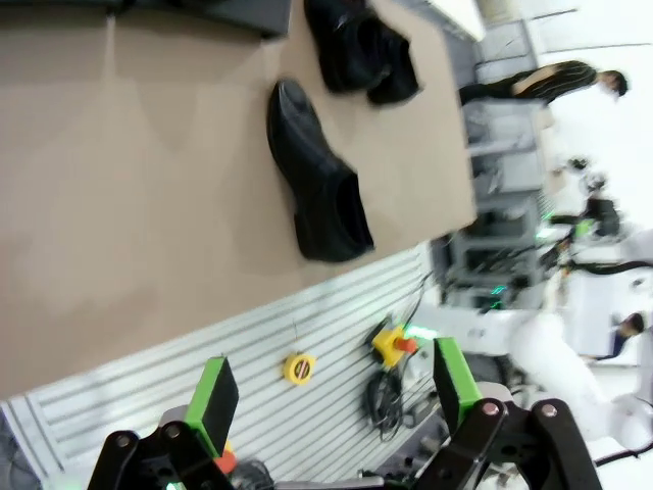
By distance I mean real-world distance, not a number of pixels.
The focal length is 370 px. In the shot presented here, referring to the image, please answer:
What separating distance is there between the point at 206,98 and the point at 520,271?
9.193 ft

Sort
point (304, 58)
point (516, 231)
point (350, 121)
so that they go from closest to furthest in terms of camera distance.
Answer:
1. point (304, 58)
2. point (350, 121)
3. point (516, 231)

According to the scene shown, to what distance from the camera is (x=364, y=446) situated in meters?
0.853

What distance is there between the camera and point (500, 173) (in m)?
3.903

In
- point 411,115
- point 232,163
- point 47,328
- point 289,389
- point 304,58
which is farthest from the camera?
point 411,115

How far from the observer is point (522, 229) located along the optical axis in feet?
8.696

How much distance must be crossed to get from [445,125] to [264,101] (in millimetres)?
573

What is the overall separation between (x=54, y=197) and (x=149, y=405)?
1.144 feet

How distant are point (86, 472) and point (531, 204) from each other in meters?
2.684

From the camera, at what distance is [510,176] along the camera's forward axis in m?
3.826

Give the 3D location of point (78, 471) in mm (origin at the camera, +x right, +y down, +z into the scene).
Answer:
(-367, 321, 383)

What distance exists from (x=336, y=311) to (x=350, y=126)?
0.385m

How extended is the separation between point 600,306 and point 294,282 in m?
3.427

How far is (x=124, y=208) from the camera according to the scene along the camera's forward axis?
0.346 metres

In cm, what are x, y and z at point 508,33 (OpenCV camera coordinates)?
(220.0, -266.9, 358.9)

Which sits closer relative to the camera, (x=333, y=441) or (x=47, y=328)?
(x=47, y=328)

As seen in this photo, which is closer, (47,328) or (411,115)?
(47,328)

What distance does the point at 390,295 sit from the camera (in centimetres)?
91.9

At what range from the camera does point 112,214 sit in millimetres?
336

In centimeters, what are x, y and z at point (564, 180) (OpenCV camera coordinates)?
(188.2, -57.1, 249.7)

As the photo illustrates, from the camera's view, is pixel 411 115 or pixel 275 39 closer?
pixel 275 39

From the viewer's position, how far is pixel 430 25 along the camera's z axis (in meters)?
0.878

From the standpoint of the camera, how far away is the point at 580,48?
301.5 centimetres
